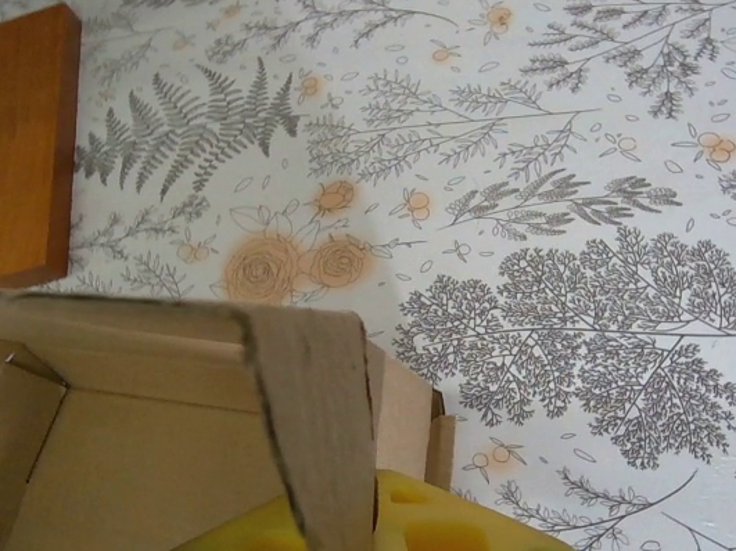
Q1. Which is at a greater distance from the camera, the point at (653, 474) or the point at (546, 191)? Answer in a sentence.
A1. The point at (546, 191) sits farther back.

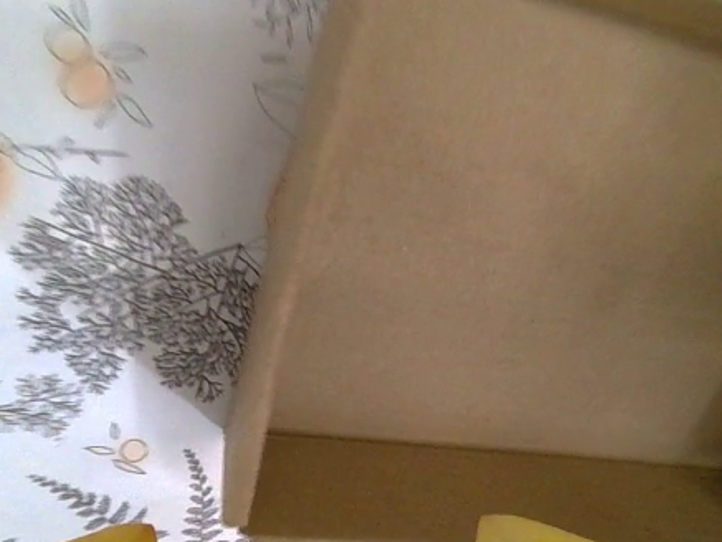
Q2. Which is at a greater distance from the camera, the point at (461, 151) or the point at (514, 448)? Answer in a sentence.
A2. The point at (514, 448) sits farther back.

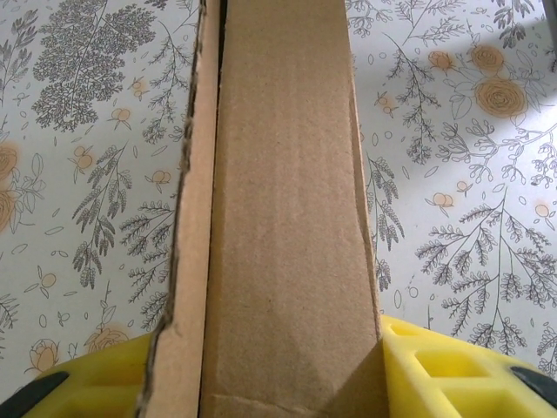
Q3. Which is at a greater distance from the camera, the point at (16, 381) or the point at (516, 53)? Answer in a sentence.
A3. The point at (516, 53) sits farther back.

